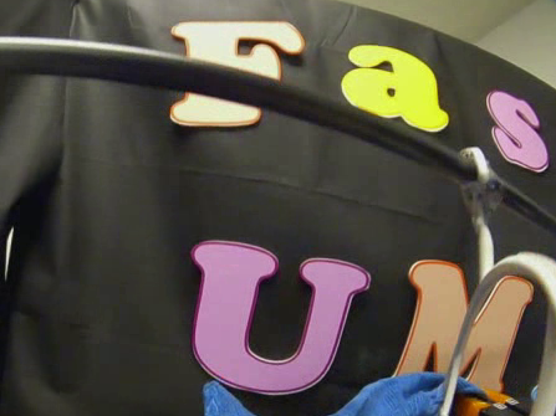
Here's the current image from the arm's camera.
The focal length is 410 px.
Question: Quick one: depth of the black rail at (100, 61)? [centimetres] Return JSON.
Answer: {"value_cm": 12.9}

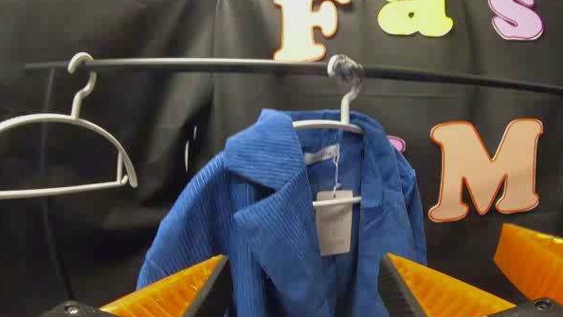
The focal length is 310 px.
Question: Quick one: depth of the blue jacket at (286, 250)? [centimetres] Return JSON.
Answer: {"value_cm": 21.2}

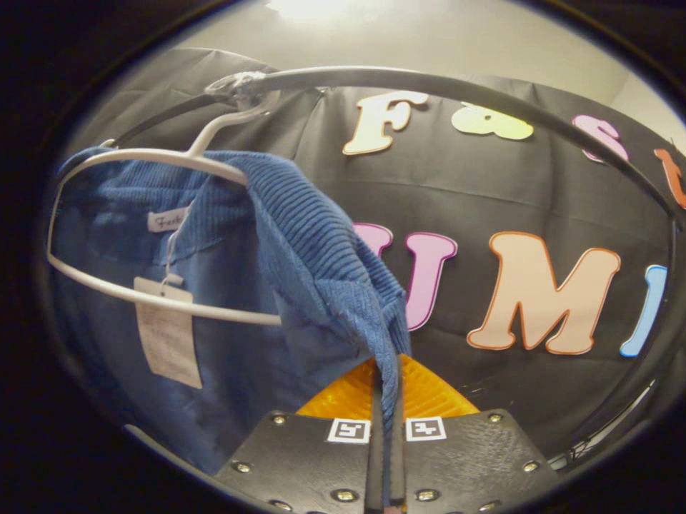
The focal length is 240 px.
Question: Quick one: depth of the point at (299, 260)? [centimetres] Return JSON.
Answer: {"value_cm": 11.4}

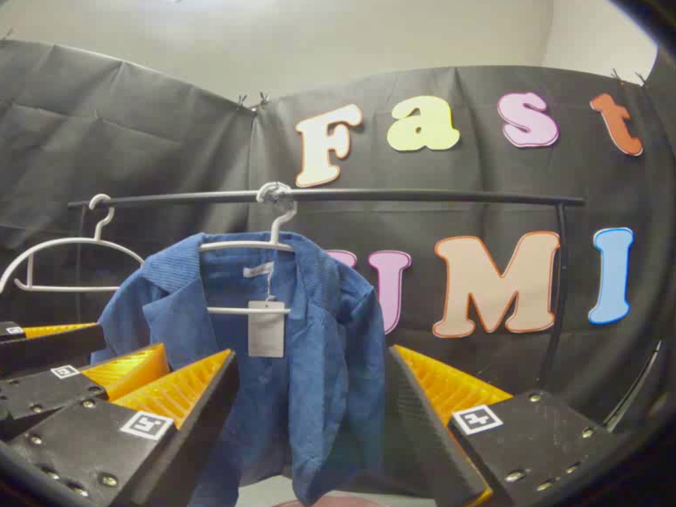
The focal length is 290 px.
Question: Quick one: depth of the point at (142, 142)? [centimetres] Return JSON.
Answer: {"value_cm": 67.7}

